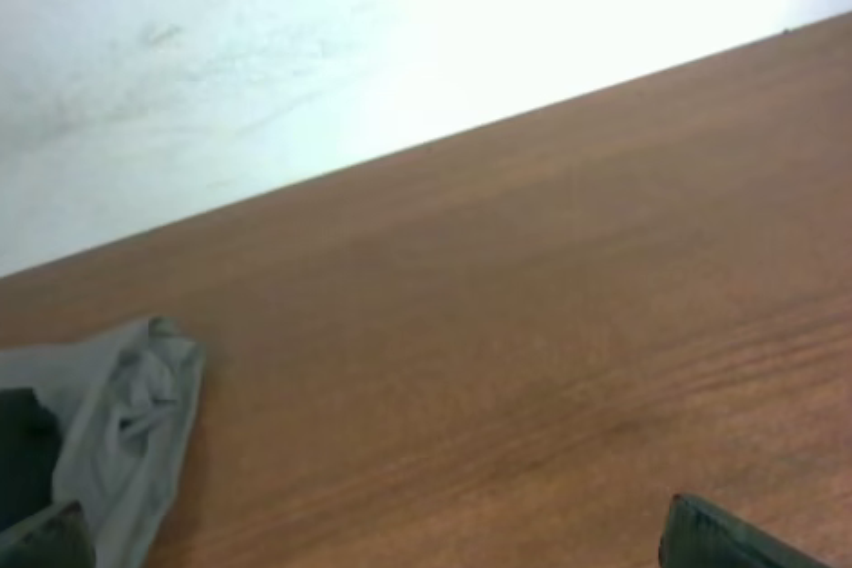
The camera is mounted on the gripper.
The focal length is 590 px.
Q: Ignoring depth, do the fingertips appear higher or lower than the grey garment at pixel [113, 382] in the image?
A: Lower.
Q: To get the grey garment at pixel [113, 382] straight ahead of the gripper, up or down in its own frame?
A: Down.
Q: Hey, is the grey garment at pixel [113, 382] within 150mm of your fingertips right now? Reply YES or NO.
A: NO.
